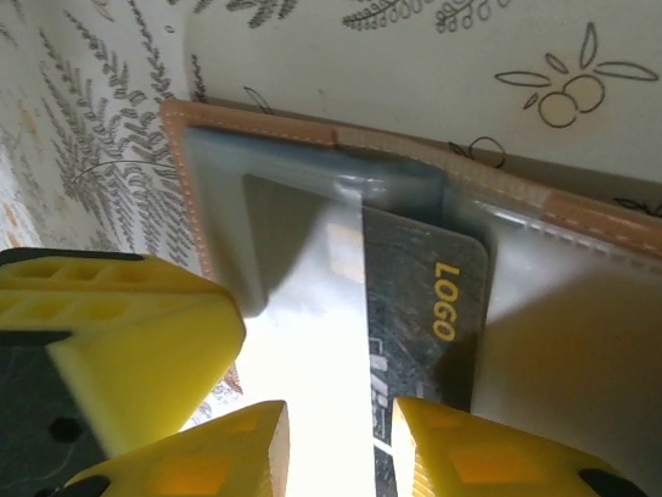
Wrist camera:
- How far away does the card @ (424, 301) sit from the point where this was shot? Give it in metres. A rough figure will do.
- 0.09 m
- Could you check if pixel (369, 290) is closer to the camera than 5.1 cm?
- No
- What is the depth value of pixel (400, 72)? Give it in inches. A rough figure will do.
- 3 in
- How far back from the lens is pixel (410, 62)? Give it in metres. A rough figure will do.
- 0.08 m
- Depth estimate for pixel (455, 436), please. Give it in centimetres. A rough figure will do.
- 7 cm
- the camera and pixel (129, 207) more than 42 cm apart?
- No
